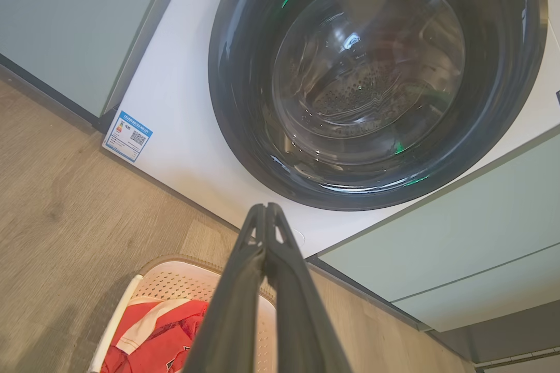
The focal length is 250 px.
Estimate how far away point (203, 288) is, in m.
0.46
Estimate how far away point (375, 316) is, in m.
0.95
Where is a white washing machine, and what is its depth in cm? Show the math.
Location: (320, 106)
Opposite edges: (109, 128), (549, 128)
Size in pixels = 549 − 109 = 440 px
Physical size ≈ 82.5 cm
Depth = focal length × physical size ÷ size in pixels = 250 × 82.5 ÷ 440 = 46.9 cm
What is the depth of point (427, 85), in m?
0.41
